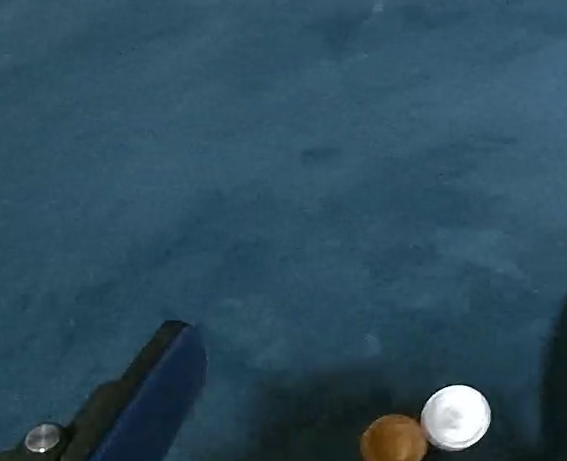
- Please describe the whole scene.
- A mostly bare, dark blue surface with faint smudges fills the view. Two small round things, one white and one orange-brown, sit side by side near the bottom right. Part of a gripper reaches in at the lower left, and a dark shape shows at the right edge.
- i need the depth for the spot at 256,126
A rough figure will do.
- 0.33 metres.
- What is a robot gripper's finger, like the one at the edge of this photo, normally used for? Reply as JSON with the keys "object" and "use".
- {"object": "gripper finger", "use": "grasping and holding objects"}
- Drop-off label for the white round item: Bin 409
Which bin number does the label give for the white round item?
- The label says the white round item goes in bin 409.
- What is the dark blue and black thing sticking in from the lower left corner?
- A gripper finger
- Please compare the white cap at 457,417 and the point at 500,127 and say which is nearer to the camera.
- The white cap at 457,417.
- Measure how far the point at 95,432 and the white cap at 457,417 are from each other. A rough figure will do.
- 0.20 metres.
